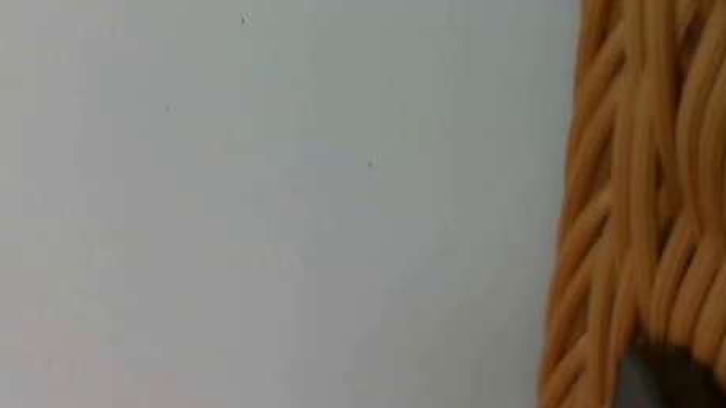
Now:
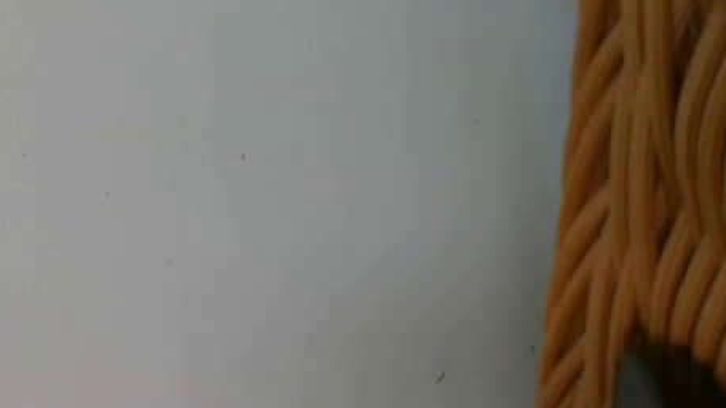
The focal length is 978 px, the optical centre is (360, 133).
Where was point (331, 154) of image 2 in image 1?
[448, 164]
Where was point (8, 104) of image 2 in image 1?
[174, 118]
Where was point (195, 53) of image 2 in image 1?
[328, 74]
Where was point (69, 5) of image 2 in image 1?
[223, 34]
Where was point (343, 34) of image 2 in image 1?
[457, 56]
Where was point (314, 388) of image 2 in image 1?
[434, 379]
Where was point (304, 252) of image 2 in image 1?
[424, 252]
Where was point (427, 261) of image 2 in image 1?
[538, 265]
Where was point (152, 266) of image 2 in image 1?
[291, 261]
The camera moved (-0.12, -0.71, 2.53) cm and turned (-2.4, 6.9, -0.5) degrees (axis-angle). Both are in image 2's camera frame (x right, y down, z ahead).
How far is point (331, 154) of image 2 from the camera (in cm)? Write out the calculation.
Same point in image 1: (448, 164)
Lens distortion: small
Without the rotation = (448, 164) rotated by (2.4, -6.9, 0.5) degrees = (330, 123)
Shift in y = 123 - 154 = -31 px
Pixels from centre = 123 - 133 = -10 px
Depth = (focal length * move down - pixels from centre * move ahead) / shift = (978 * (-0.71) - (-10) * 2.53) / (-31) = (-694.38 - (-25.3)) / (-31) = -669.08 / (-31) = 21.6 cm
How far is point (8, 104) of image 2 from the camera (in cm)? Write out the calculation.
Same point in image 1: (174, 118)
Lens distortion: small
Without the rotation = (174, 118) rotated by (2.4, -6.9, 0.5) degrees = (48, 74)
Shift in x = 48 - 8 = 40 px
Pixels from centre = 48 - 360 = -312 px
Depth = (focal length * move right - pixels from centre * move ahead) / shift = (978 * (-0.12) - (-312) * 2.53) / 40 = (-117.36 - (-789.36)) / 40 = 672 / 40 = 16.8 cm
